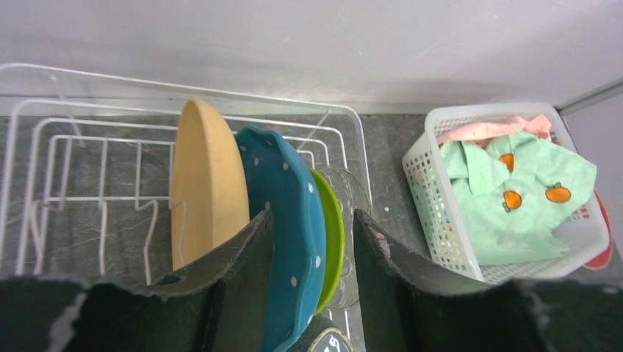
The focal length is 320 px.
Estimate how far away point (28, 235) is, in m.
0.288
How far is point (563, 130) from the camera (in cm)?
56.3
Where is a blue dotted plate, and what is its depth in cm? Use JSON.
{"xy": [282, 190], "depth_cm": 23.1}
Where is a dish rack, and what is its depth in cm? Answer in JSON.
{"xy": [85, 216], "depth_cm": 31.0}
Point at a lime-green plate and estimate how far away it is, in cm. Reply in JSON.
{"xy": [333, 223], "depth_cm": 26.8}
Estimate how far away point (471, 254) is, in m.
0.379
